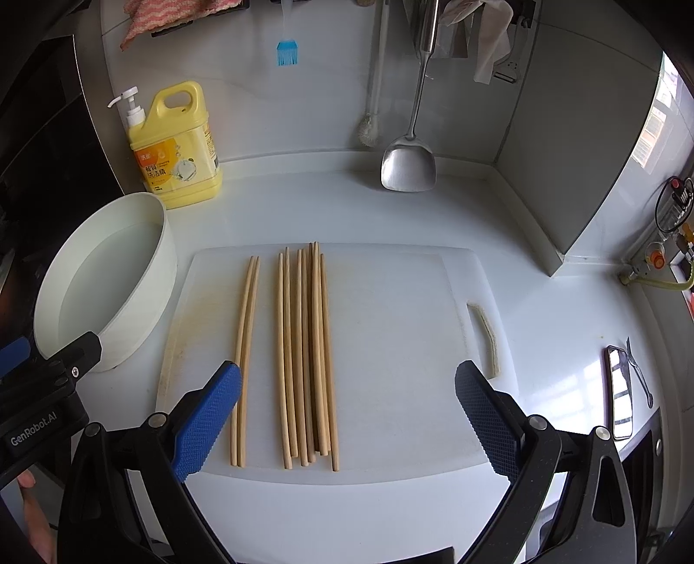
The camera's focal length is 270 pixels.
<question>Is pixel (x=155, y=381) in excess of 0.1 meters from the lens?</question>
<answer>Yes.</answer>
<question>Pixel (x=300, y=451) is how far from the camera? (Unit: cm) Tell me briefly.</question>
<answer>The z-distance from the camera to pixel (x=300, y=451) is 20.4 centimeters.</answer>
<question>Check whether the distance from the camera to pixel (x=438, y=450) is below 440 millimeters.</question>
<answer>Yes.</answer>
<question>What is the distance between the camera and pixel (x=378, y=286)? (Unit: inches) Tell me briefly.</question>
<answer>The z-distance from the camera to pixel (x=378, y=286) is 12.0 inches.</answer>
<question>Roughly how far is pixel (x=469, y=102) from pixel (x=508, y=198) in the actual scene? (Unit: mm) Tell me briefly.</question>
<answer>The estimated distance from pixel (x=508, y=198) to pixel (x=469, y=102) is 203 millimeters.</answer>
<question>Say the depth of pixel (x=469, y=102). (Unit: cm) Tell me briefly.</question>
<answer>Pixel (x=469, y=102) sits 35.3 centimeters from the camera.</answer>
